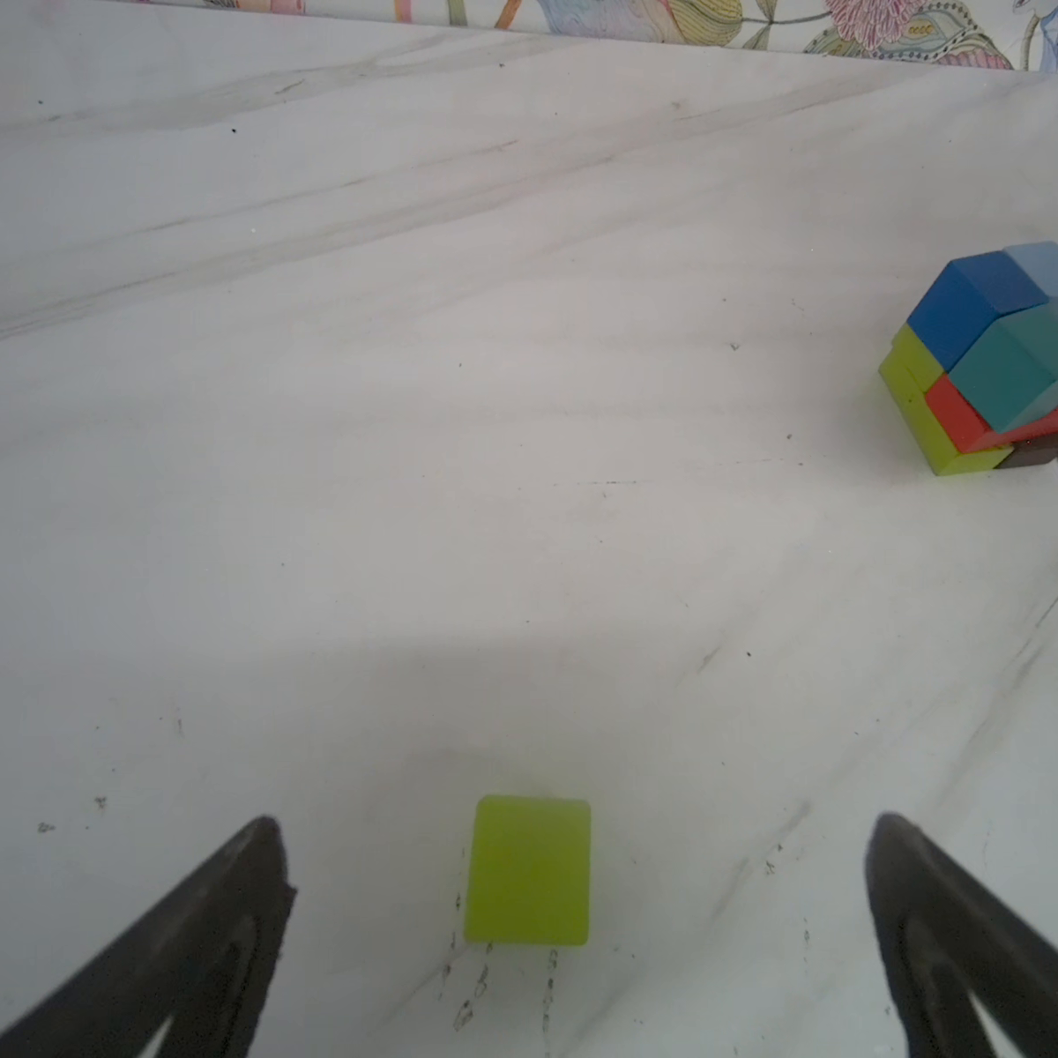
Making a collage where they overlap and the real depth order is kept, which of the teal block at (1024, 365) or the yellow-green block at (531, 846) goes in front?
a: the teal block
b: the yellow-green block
b
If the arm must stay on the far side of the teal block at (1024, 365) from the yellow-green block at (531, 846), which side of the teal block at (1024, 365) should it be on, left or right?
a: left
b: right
b
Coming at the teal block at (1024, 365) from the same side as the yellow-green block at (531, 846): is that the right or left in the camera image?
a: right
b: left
b
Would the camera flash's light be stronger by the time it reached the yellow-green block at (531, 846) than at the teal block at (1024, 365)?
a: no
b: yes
b
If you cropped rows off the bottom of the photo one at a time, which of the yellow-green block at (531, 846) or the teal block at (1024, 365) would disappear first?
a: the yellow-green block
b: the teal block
a
